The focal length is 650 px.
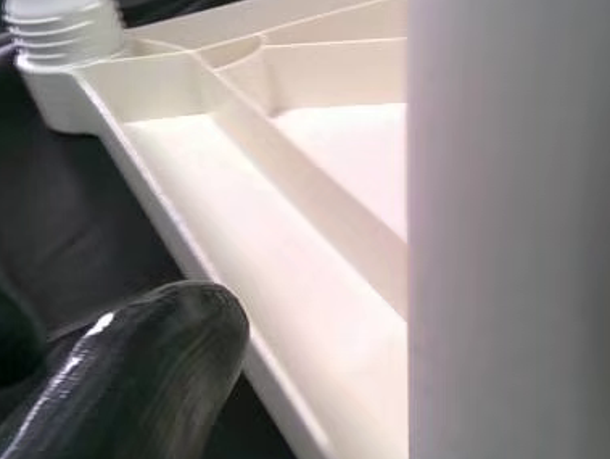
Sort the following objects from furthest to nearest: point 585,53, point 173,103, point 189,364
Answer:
1. point 173,103
2. point 189,364
3. point 585,53

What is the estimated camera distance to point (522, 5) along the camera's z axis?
5.0cm

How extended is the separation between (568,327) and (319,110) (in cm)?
24.7

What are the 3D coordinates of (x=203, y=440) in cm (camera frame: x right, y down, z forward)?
(-1.2, 2.6, 8.3)

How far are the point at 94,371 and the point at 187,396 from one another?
0.012m

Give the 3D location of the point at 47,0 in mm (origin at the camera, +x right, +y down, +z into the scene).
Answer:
(-114, -102, 306)

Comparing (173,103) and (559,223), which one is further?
(173,103)

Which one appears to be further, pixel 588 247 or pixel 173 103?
pixel 173 103

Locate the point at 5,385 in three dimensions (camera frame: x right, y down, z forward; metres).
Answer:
(-0.055, 0.029, 0.128)

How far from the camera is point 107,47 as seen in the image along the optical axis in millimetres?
314

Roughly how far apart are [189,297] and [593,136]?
0.202 ft

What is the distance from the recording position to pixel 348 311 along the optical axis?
7.04 inches

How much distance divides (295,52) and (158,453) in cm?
24.5

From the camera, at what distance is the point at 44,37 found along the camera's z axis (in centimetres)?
30.6

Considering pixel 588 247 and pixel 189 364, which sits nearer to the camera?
pixel 588 247

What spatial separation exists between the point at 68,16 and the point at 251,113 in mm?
110

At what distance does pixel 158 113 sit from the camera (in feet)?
1.015

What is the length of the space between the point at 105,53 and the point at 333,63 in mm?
107

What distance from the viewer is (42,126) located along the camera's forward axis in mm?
333

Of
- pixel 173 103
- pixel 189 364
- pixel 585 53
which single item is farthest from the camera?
pixel 173 103

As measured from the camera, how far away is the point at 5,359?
125 millimetres

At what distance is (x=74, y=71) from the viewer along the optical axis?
303mm

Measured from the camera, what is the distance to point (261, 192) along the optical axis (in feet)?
0.791
